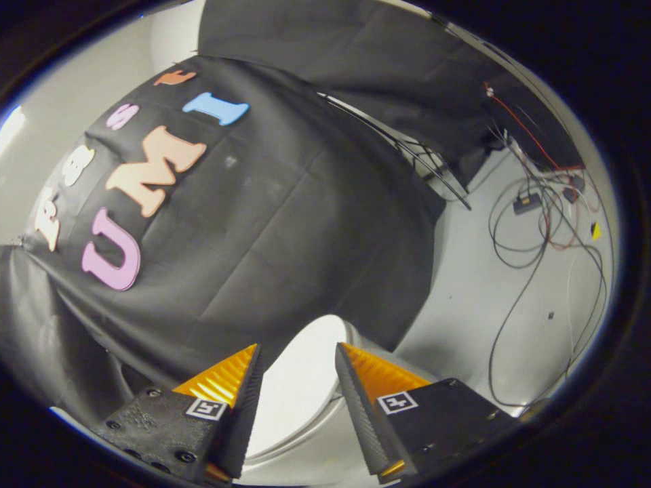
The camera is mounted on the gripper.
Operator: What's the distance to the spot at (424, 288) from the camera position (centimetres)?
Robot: 67.3 centimeters.
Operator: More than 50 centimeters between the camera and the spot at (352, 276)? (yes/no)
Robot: Yes.
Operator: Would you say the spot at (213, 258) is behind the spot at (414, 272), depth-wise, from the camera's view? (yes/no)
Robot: No.
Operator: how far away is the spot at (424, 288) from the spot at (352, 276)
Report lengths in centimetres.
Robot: 26.8 centimeters.
